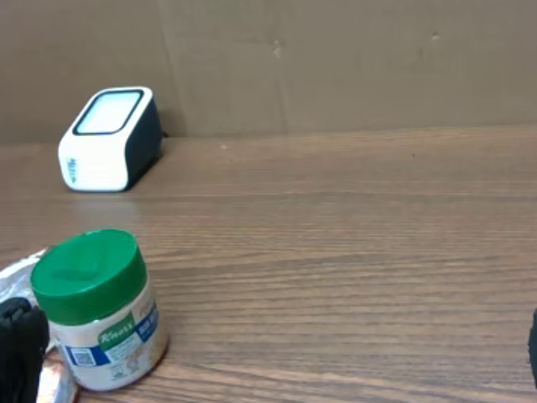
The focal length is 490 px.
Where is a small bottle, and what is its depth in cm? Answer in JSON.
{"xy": [92, 289], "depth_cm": 28.1}
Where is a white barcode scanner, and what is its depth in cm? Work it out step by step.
Position in the image: (109, 150)
Endpoints: (60, 142), (161, 137)
Size in pixels = √((161 − 60)² + (142 − 137)²) = 101 px
True size ≈ 12.0 cm
Distance from the camera = focal length × true size / size in pixels = 490 × 12.0 / 101 = 58.2 cm
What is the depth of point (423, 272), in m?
0.377
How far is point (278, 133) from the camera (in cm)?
66.0
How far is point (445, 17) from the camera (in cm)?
54.8
